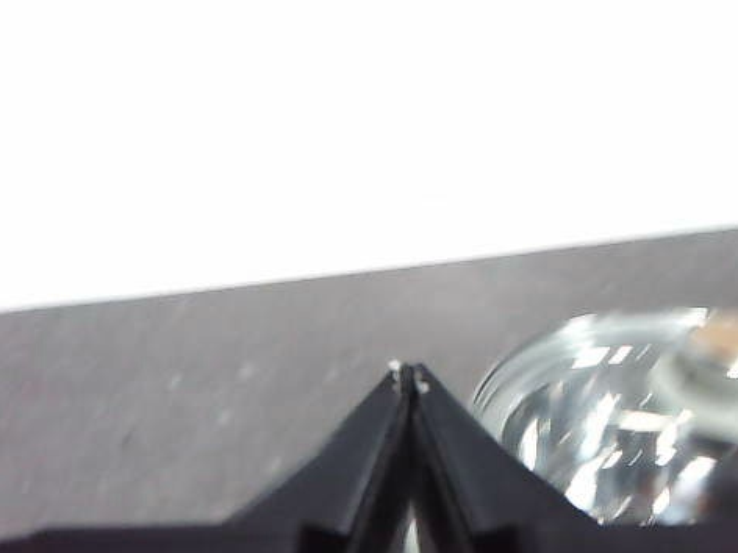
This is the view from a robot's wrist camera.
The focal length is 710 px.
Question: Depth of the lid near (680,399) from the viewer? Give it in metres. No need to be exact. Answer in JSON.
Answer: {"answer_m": 0.31}

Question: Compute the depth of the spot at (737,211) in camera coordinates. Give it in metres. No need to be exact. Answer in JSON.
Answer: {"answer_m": 0.92}

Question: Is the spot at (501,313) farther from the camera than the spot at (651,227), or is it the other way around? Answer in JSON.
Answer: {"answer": "spot at (651,227)"}

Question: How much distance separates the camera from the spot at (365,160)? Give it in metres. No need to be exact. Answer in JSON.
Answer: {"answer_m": 0.82}

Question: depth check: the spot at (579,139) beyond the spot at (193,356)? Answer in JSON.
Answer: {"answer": true}

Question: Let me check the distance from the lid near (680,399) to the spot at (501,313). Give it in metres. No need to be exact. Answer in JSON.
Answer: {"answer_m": 0.43}

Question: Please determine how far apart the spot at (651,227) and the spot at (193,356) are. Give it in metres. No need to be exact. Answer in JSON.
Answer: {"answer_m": 0.60}

